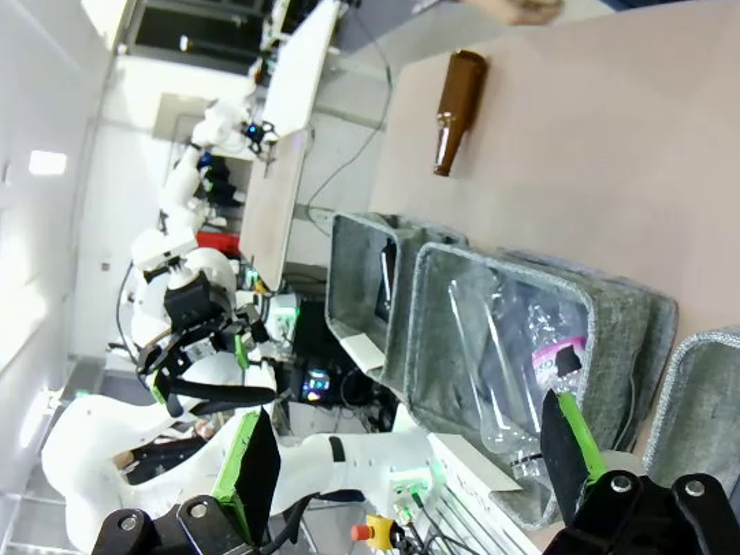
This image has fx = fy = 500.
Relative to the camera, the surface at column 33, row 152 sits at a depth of 10.6 feet.
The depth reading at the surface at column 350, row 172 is 8.9 feet.
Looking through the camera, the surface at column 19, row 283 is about 11.0 feet away.
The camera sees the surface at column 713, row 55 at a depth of 1.1 feet.
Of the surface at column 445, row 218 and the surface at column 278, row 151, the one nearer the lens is the surface at column 445, row 218.
